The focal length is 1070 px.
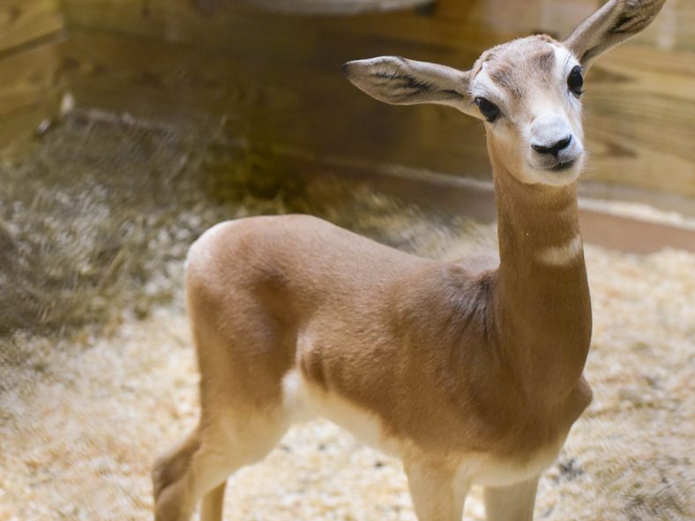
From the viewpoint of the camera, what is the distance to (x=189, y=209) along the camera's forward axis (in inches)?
118

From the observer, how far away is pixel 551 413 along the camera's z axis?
4.88 ft

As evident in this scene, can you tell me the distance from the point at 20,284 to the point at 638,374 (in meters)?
1.43

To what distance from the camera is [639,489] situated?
2.03m

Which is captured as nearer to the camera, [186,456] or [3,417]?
[186,456]

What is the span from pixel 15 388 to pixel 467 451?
1110mm

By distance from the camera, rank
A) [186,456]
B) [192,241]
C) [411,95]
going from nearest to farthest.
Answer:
[411,95]
[186,456]
[192,241]

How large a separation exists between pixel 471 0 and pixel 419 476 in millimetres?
1819

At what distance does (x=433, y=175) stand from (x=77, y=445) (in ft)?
4.39

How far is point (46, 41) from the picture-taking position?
3421mm

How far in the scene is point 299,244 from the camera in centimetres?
166

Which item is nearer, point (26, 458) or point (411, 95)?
point (411, 95)

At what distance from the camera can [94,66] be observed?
346 cm

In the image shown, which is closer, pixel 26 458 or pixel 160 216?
pixel 26 458

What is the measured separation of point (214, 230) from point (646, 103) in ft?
5.44

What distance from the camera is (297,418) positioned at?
169cm

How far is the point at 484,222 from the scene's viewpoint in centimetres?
273

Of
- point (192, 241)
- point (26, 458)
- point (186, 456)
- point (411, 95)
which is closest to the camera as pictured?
point (411, 95)

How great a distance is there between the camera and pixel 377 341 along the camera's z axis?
156 cm

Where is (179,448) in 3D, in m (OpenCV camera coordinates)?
(-0.28, 0.31, 1.79)

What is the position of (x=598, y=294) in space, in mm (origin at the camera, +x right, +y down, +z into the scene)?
(640, 88, 2701)

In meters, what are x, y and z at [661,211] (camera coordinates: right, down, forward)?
(0.92, -0.14, 3.07)

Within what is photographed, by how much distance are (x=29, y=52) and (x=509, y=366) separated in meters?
2.39
